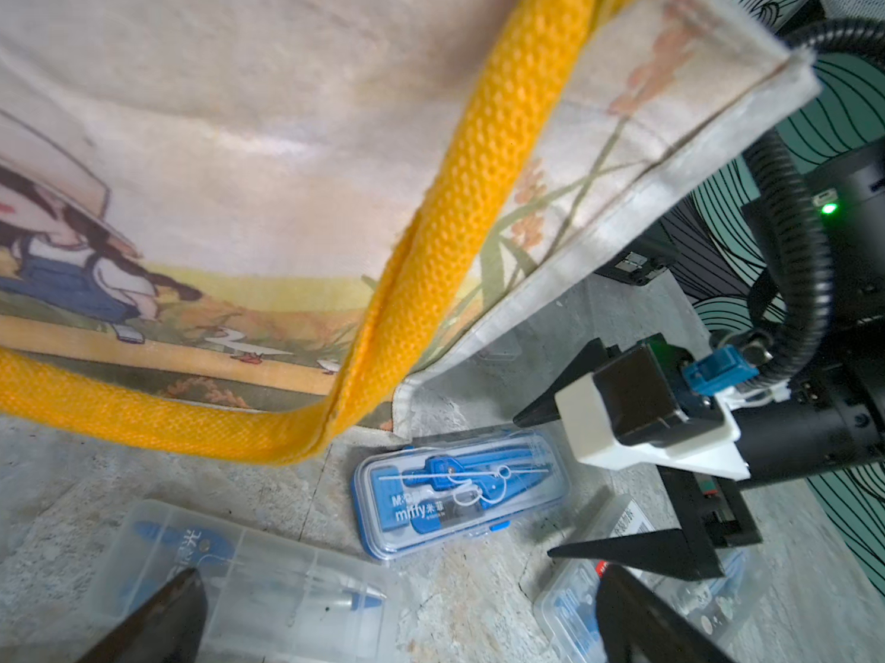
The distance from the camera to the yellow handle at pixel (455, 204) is 66 mm.
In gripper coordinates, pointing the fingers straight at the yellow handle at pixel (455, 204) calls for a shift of 9 mm to the right and 79 mm up.
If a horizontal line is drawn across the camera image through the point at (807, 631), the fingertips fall above it.
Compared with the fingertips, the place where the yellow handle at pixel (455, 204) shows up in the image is higher.
